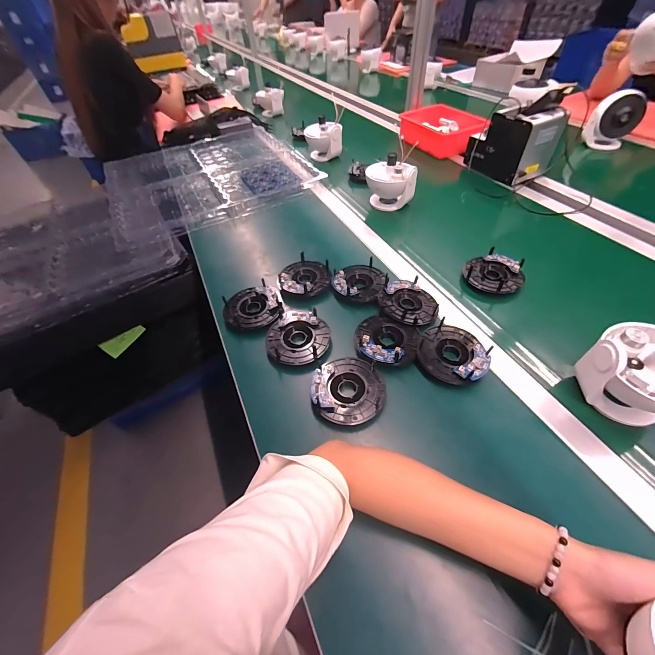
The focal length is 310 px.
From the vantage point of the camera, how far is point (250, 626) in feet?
0.536

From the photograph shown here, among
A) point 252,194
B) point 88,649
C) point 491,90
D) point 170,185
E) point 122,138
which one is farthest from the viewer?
point 491,90

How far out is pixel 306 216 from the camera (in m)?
0.774

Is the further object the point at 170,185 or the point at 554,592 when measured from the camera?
the point at 170,185

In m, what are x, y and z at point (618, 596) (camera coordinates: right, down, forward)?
(0.205, 0.190, 0.216)

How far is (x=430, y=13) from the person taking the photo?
0.916m

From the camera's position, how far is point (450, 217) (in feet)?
3.107

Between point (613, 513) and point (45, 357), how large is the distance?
1048 millimetres

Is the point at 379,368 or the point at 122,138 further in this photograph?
the point at 122,138

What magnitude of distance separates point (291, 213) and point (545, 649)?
2.709 ft

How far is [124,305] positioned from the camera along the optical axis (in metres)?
0.753

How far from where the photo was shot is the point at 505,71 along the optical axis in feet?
4.343

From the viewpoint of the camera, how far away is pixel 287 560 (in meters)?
0.198

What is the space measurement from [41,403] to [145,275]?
441 mm

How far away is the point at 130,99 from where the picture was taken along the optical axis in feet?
3.946

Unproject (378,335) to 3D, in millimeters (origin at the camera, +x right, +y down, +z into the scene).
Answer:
(80, 12, 487)

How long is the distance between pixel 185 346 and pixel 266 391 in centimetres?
61.9

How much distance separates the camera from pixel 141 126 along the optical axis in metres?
1.291

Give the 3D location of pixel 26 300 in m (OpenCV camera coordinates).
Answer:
(-0.640, -0.057, 0.651)

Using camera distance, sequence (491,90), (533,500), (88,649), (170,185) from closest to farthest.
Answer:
(88,649)
(533,500)
(170,185)
(491,90)

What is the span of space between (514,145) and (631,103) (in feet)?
1.480

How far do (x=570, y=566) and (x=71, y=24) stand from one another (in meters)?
1.862

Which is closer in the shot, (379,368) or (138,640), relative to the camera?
(138,640)
